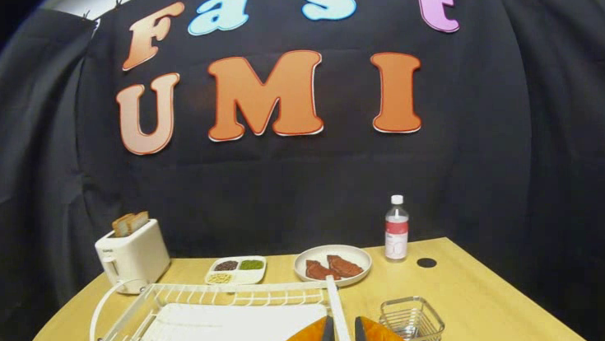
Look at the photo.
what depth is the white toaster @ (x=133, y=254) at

roughly 51.9cm

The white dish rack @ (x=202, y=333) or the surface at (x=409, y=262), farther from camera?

the surface at (x=409, y=262)

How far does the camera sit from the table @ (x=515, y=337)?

roughly 23.4cm

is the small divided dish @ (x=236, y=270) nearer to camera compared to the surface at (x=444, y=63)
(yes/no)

yes

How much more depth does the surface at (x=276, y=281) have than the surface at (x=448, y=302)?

roughly 18.1cm

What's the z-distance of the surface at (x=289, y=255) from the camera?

roughly 70.9cm

